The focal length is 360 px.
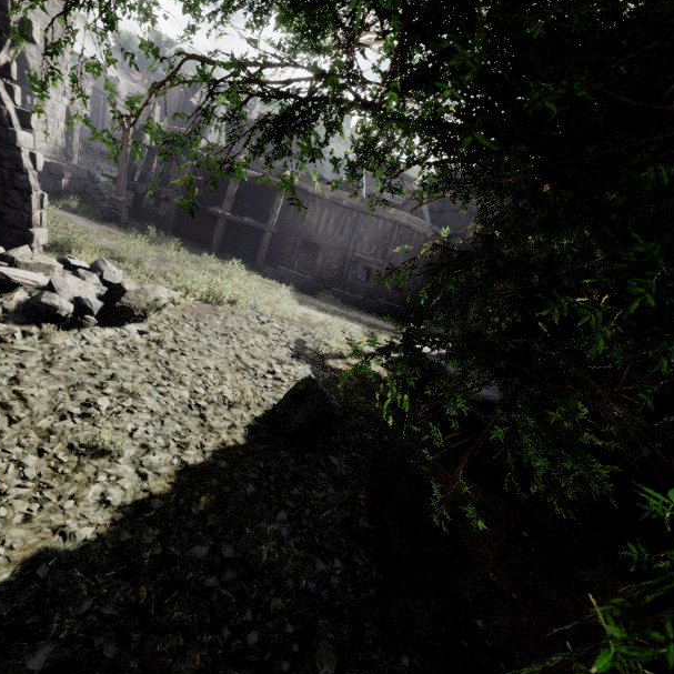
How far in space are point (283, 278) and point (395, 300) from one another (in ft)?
27.4

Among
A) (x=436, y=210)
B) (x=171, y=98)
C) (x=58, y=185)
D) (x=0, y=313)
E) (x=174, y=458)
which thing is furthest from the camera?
(x=171, y=98)

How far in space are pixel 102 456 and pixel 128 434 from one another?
0.50 metres

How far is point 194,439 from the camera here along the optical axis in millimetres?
5292

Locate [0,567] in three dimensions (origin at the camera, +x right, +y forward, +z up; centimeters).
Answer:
(-295, 320, -202)

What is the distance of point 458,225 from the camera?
24.3 meters

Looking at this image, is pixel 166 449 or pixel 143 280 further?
pixel 143 280

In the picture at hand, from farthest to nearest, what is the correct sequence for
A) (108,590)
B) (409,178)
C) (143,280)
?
1. (409,178)
2. (143,280)
3. (108,590)

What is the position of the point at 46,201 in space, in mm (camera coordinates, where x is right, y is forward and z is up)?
(-6871, 8473, 3214)

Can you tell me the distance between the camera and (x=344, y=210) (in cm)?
2091

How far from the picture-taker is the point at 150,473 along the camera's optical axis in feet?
15.1

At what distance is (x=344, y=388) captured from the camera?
8987mm

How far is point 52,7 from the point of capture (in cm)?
1632

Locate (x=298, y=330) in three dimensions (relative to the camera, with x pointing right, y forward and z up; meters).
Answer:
(-1.29, 11.88, 0.24)

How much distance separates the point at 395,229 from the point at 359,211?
251 centimetres

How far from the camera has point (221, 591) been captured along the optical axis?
12.0ft

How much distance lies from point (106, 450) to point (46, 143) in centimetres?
2093

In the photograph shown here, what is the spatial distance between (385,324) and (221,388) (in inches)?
463

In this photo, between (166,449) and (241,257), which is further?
(241,257)

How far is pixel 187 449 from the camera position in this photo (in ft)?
17.0

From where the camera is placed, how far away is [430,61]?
1.49 meters

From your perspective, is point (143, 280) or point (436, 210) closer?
point (143, 280)

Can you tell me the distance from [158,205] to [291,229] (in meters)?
9.67
